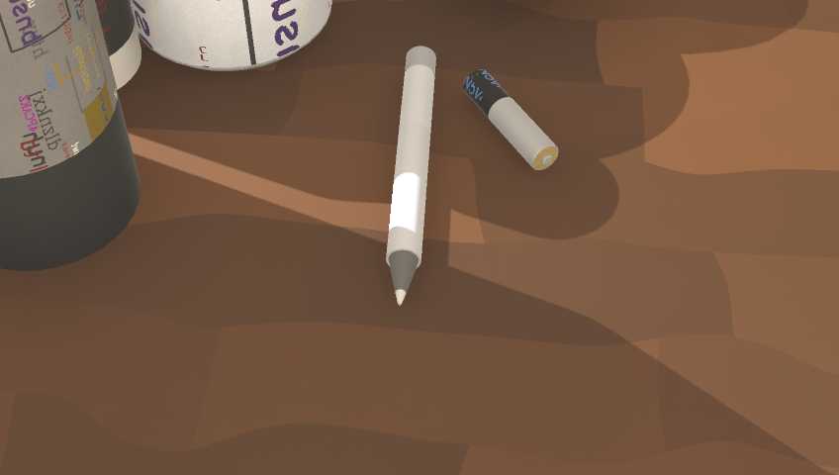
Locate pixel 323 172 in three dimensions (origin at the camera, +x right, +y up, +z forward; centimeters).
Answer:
(-3.2, 2.1, 38.5)

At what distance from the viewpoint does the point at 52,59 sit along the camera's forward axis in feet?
1.014

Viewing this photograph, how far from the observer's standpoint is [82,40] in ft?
1.040

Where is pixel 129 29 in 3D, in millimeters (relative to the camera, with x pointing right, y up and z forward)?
(-101, 72, 406)

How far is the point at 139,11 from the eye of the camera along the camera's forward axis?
0.411 metres

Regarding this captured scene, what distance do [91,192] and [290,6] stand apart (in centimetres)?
10.3

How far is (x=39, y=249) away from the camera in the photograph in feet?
1.149

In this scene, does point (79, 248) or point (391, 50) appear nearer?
point (79, 248)

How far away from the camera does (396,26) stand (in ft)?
1.431

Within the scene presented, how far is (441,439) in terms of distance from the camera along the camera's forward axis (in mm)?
317

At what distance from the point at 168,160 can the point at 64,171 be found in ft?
0.189

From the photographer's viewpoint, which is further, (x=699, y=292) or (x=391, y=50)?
(x=391, y=50)

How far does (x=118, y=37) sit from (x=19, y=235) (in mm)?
89

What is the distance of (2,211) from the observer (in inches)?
13.25

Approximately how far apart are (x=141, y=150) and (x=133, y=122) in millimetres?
15

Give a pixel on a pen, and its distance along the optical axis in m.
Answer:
[411, 169], 0.371 m

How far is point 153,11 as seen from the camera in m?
0.403

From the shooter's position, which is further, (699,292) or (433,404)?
(699,292)
